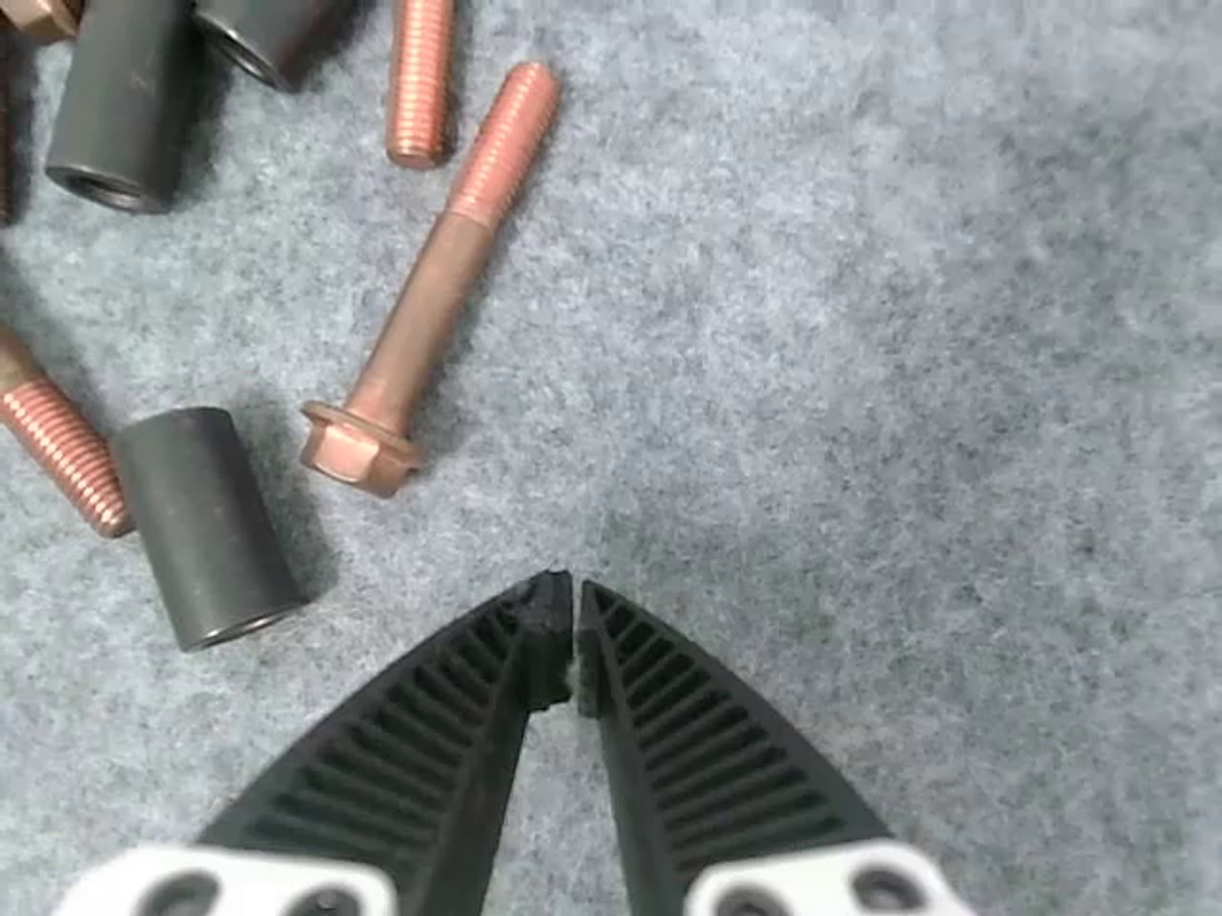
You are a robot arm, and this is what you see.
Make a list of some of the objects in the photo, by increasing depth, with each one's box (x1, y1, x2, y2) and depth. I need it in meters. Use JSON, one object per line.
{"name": "copper flange bolt", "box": [302, 63, 559, 498], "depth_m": 0.128}
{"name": "copper flange bolt", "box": [0, 324, 132, 538], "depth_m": 0.137}
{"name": "copper flange bolt", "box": [386, 0, 454, 168], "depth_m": 0.142}

